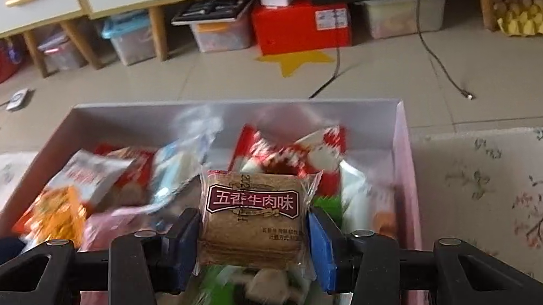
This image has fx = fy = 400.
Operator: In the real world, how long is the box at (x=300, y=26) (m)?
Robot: Around 0.225 m
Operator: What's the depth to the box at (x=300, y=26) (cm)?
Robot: Around 91.8 cm
